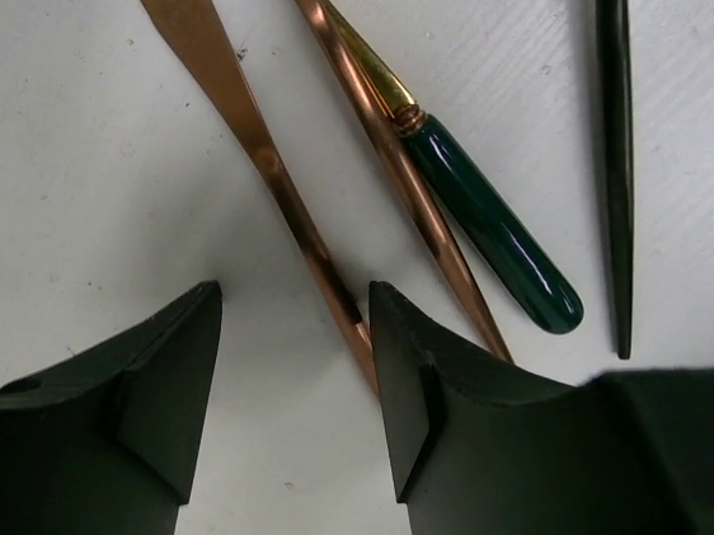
Q1. Is the copper knife beyond where the jaws end up after a 0.3 in advance along their pointing direction? Yes or no?
A1. yes

Q2. Determine the left-right offset of the green-handled utensil at <492, 231> from the fingertips. Answer in inches. Round it.
A2. right: 2 in

Q3. camera to the slim dark utensil at <616, 116> distance pls
Answer in inches. Round it.
A3. 5 in

Q4. The slim dark utensil at <616, 116> sits on which side of the fingers, left or right?
A4. right

Q5. Relative to the gripper, is the copper knife on the left? Yes or no?
A5. yes

Q6. How far away is the copper fork from the hand's fingertips? Answer in inches. Round it.
A6. 3 in

